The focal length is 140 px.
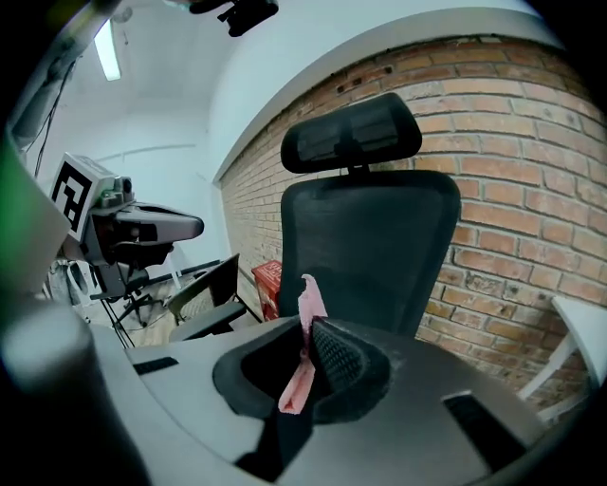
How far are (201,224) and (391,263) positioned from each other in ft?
1.289

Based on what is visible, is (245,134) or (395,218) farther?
(245,134)

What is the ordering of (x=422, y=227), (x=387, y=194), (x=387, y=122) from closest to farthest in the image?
(x=387, y=122)
(x=422, y=227)
(x=387, y=194)

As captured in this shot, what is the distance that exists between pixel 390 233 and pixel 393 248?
0.119 feet

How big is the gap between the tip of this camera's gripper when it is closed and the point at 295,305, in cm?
43.0

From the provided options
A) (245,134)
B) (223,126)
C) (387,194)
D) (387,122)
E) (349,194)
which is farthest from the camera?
(223,126)

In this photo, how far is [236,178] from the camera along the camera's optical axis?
1.434m

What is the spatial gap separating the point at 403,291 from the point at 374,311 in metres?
0.093

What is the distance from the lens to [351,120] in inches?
11.37

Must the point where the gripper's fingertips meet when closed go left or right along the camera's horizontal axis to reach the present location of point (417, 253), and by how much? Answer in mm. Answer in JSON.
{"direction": "right", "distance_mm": 268}

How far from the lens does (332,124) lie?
323 millimetres

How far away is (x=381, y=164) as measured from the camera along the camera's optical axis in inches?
15.71

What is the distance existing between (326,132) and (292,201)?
26.5cm

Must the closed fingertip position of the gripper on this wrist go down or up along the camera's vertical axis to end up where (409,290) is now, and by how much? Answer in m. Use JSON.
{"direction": "down", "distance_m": 0.063}

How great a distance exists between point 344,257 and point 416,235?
7.75 inches

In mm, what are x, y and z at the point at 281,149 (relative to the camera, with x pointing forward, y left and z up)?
(386, 75, 280)

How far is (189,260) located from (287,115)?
2.526 meters

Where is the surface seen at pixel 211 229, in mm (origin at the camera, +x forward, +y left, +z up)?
(2191, 1604, 224)

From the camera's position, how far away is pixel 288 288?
0.510 meters

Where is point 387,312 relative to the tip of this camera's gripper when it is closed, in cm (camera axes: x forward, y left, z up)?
(20.9, -21.2, -12.5)

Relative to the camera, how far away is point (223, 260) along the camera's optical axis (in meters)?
2.356

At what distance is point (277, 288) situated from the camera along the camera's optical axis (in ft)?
2.293

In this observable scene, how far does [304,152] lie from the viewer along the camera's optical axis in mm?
383

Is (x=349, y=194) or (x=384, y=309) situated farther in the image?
(x=349, y=194)

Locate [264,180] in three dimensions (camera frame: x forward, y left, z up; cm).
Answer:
(98.0, 30.7, 44.9)

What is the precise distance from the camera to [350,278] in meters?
0.387
